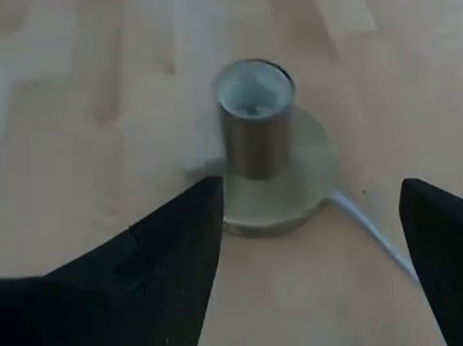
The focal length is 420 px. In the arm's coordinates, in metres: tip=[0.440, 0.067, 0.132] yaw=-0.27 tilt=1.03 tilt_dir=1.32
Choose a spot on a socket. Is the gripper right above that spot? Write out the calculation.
Socket: at (255, 117)
Going straight down, the gripper lands at: (299, 320)
Gap right in the image: about -0.021 m
Gap up in the image: about 0.076 m
Image right, in the arm's axes = (cos(yaw), sin(yaw)) = (cos(-0.27), sin(-0.27)) = (0.964, -0.267)
Image up, in the arm's axes = (-sin(yaw), cos(yaw)) = (0.267, 0.964)
Move = gap right * image right + gap up * image up = -0.021 * (0.964, -0.267) + 0.076 * (0.267, 0.964) = (0.000, 0.079) m
New position = tip + move = (0.440, 0.067) + (0.000, 0.079) = (0.440, 0.146) m
Distance to move = sqrt(0.000^2 + 0.079^2) = 0.079 m
Lined up (within 0.02 m)? 0.079 >= 0.02, so no
